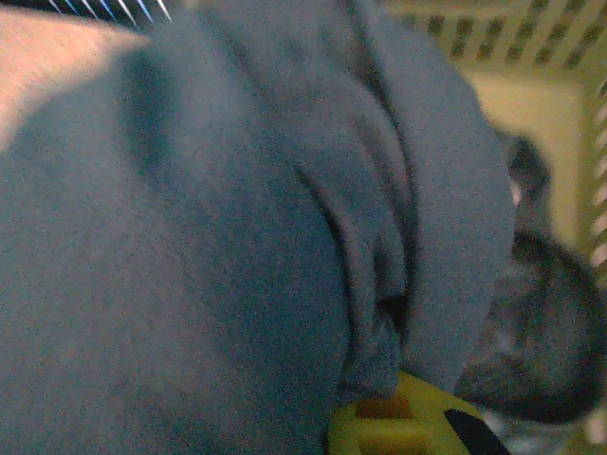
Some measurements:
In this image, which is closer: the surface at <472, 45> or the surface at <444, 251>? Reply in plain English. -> It looks like the surface at <444, 251> is nearer.
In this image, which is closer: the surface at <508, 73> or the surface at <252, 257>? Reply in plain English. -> It looks like the surface at <252, 257> is nearer.
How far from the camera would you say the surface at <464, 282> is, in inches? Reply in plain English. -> The camera is 2.9 inches from the surface at <464, 282>.
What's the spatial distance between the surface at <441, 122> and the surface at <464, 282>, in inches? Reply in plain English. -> About 1.3 inches.
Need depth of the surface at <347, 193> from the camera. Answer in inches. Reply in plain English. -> The surface at <347, 193> sits about 2.4 inches away.
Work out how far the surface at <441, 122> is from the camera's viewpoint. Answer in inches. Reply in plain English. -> It's about 2.8 inches away.
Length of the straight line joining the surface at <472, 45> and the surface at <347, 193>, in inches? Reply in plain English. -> ~7.5 inches
